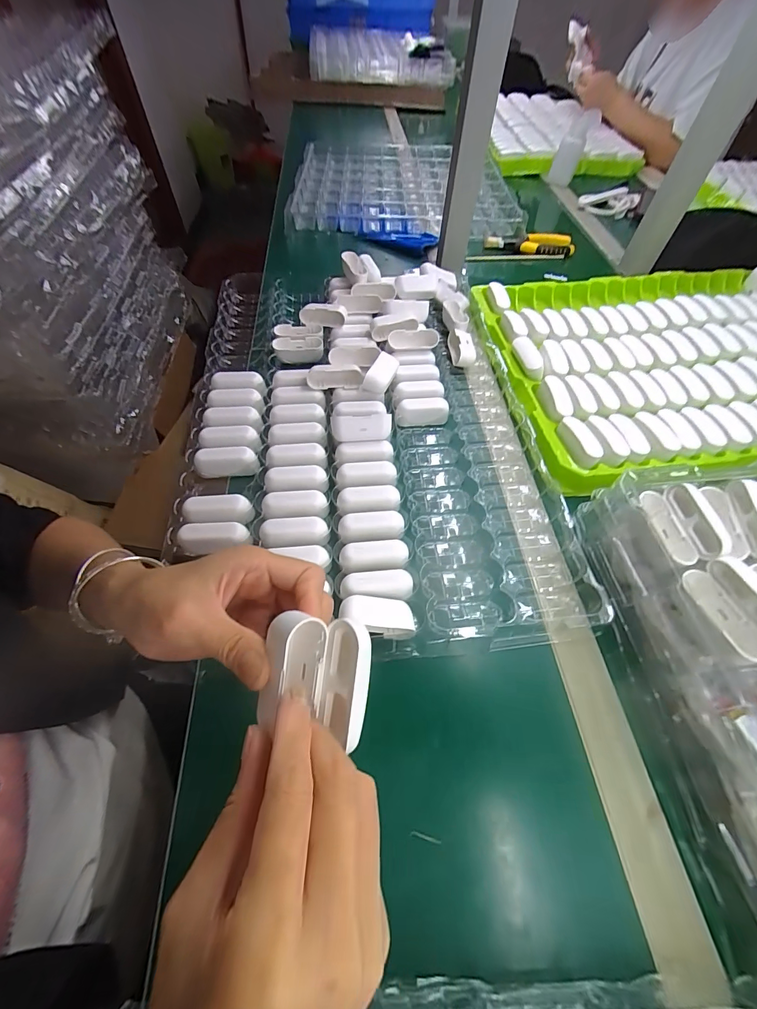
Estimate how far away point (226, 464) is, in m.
0.40
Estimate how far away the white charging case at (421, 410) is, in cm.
45.3
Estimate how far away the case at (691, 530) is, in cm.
29.8
